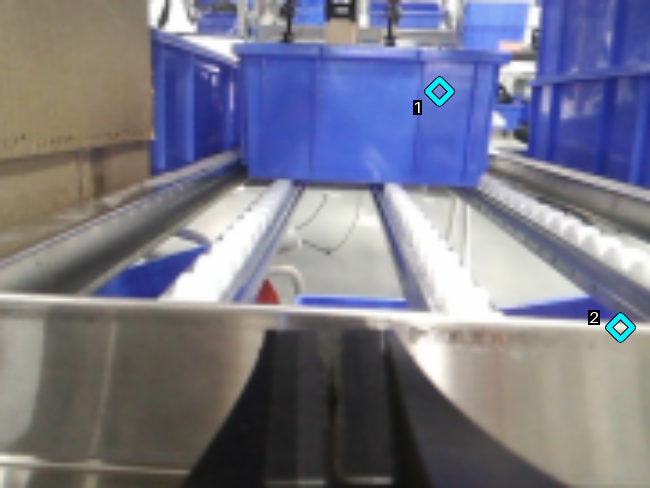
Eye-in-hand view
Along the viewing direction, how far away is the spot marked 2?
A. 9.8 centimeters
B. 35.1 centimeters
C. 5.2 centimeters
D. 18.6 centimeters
D
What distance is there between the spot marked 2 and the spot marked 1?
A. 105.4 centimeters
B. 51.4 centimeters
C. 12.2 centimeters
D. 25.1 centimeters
B
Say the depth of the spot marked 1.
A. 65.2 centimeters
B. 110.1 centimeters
A
